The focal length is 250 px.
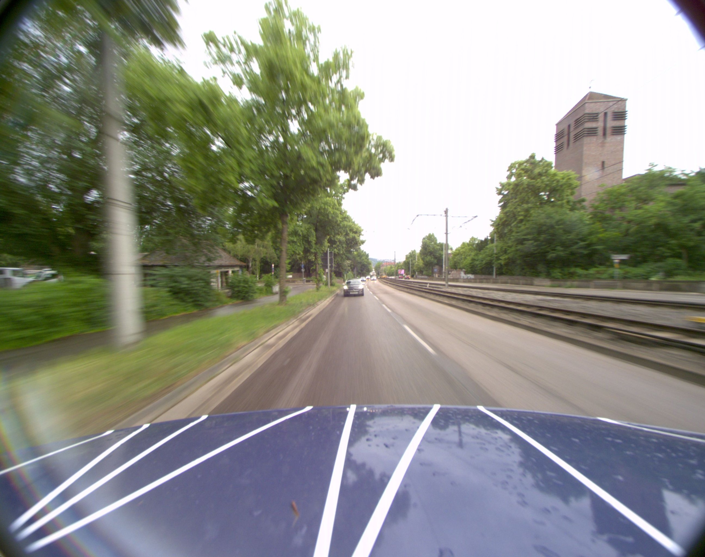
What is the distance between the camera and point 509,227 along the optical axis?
33.9 meters

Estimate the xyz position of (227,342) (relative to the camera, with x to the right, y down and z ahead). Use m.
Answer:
(-2.78, 1.33, 5.45)

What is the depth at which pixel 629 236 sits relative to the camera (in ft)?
89.4

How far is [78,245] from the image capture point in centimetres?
1494

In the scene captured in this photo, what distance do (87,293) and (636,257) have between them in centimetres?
4083

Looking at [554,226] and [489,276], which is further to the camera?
[489,276]

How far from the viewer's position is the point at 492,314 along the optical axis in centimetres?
979

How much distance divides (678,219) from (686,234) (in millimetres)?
2798

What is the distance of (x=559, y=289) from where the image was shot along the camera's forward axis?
24909mm

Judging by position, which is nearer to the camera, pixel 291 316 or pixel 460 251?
pixel 291 316

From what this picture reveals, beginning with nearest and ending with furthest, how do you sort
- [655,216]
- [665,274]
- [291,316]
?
[291,316] → [655,216] → [665,274]

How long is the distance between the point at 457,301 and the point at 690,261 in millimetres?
31150

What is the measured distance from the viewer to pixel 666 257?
24100 millimetres

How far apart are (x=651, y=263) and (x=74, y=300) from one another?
40.7m

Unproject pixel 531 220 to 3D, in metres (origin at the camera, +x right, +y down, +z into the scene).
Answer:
(21.98, -7.53, 30.57)

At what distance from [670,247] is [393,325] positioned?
33432 mm

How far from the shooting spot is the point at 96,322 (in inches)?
273

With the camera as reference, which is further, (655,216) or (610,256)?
(610,256)

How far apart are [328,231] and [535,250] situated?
78.0ft

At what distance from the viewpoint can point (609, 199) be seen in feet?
97.9

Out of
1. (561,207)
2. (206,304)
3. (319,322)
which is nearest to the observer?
(319,322)

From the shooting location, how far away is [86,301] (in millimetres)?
6892

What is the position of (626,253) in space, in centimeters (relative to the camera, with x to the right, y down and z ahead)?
(2839, -290, 2580)
